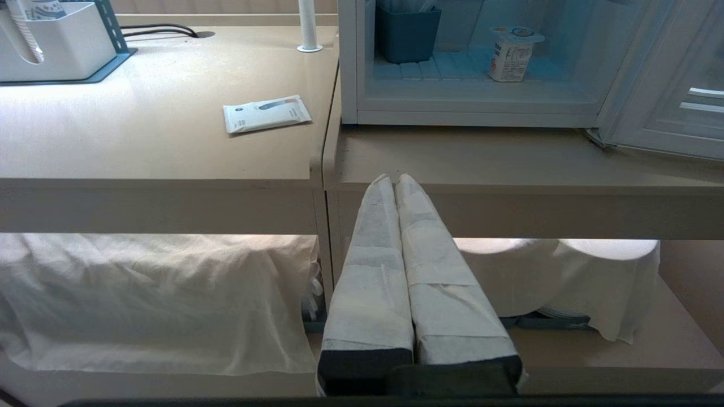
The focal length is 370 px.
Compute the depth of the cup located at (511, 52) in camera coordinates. Approx. 507 millimetres.
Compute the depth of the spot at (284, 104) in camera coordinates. Approx. 587 millimetres.
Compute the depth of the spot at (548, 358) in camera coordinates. Approx. 795 millimetres.
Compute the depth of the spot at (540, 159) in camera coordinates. Approx. 485 millimetres.
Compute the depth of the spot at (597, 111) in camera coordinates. Approx. 501 millimetres.
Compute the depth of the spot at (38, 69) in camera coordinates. Approx. 658 millimetres.
